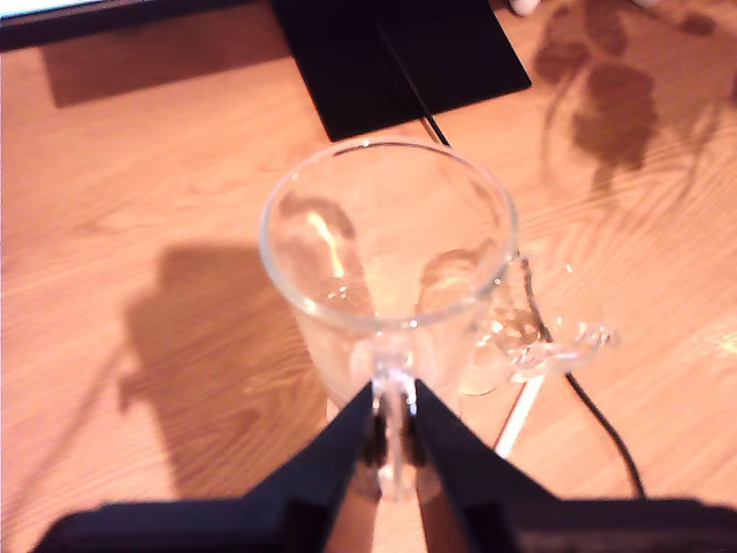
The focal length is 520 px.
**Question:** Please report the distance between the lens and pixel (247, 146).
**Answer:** The camera is 0.389 m from pixel (247, 146).

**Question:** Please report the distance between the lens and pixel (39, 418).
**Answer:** The camera is 0.308 m from pixel (39, 418).

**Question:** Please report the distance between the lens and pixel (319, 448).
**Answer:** The camera is 0.096 m from pixel (319, 448).

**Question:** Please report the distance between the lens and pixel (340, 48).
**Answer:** The camera is 0.422 m from pixel (340, 48).

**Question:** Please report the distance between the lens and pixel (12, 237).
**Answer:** The camera is 0.341 m from pixel (12, 237).

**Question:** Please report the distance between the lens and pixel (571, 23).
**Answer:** The camera is 0.479 m from pixel (571, 23).

